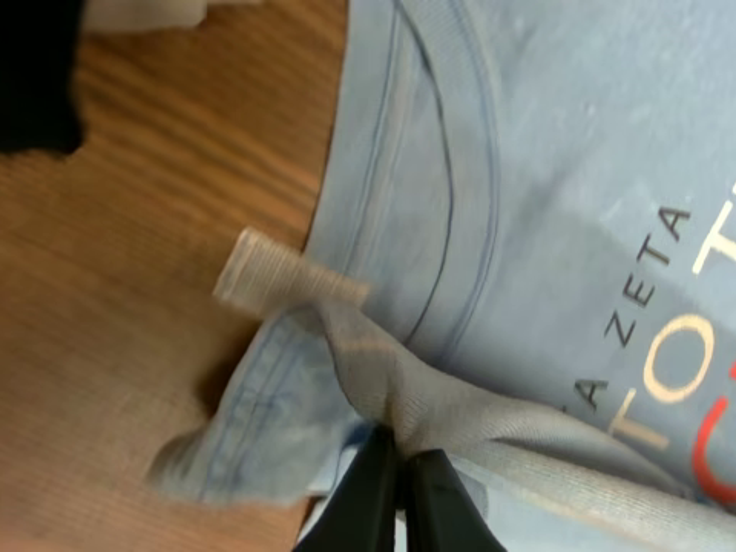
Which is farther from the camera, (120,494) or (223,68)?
(120,494)

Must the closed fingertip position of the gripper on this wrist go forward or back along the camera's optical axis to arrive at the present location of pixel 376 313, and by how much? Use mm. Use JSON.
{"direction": "forward", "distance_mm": 88}

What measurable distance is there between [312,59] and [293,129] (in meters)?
0.02

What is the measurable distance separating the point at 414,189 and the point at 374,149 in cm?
2.0

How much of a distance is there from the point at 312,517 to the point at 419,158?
142 millimetres

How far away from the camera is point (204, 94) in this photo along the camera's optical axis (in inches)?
6.39

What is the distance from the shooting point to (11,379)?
172mm

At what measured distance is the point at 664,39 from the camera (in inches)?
6.95

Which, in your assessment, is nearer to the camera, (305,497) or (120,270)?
(120,270)

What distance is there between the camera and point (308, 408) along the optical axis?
0.18 m

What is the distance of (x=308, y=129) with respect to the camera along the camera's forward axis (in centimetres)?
16.8

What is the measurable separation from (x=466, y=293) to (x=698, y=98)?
118 mm

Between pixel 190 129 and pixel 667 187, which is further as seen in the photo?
pixel 667 187

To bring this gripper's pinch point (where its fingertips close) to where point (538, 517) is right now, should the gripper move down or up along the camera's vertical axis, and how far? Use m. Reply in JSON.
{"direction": "down", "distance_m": 0.060}

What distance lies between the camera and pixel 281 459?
0.18 meters

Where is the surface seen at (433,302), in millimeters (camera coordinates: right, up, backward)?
(25, -10, -185)

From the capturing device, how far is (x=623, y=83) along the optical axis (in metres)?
0.18

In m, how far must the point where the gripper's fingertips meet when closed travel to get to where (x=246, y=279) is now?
0.10

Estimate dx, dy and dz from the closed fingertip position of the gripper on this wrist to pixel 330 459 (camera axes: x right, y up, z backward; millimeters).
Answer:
(-20, -33, -87)

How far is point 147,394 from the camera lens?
178mm

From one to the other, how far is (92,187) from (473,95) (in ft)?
0.42

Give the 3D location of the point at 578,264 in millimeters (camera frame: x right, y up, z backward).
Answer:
(83, 4, -189)

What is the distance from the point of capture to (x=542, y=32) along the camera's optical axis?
0.17m

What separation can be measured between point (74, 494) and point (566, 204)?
0.21 m

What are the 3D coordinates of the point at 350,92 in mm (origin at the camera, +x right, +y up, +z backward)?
(-6, 61, -167)
